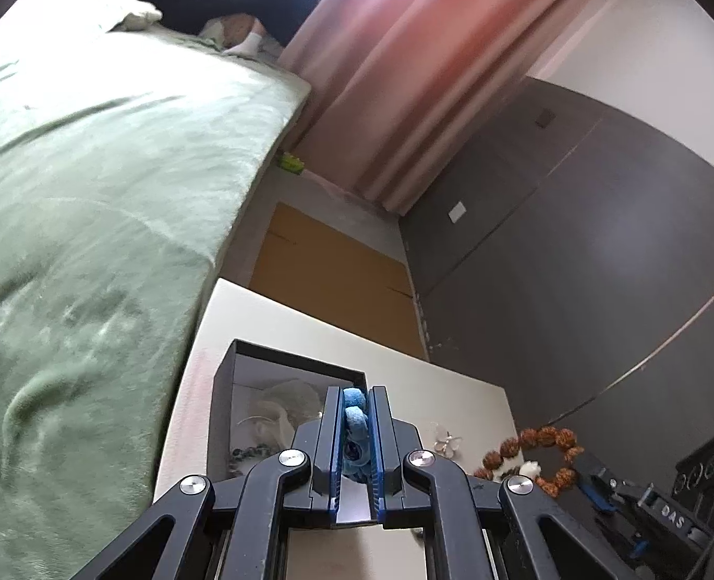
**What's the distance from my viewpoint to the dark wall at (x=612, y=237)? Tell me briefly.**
The distance between the lens and the dark wall at (x=612, y=237) is 66.4 centimeters.

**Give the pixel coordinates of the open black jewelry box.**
(x=294, y=360)

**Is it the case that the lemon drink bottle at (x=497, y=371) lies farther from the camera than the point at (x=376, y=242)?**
The camera can't see the lemon drink bottle from here.

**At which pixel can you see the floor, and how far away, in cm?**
(x=341, y=207), 155.1 centimeters

